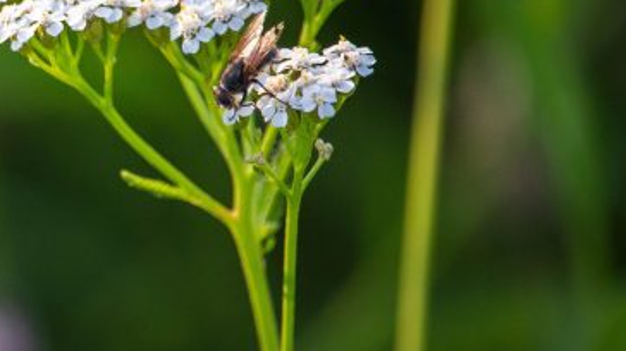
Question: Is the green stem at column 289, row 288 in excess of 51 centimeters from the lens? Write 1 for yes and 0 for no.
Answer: 0

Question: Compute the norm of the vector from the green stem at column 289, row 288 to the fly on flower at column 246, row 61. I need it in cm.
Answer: Around 2.4 centimeters, point to point.

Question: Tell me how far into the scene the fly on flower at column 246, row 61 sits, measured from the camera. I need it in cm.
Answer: Depth: 27.0 centimeters.

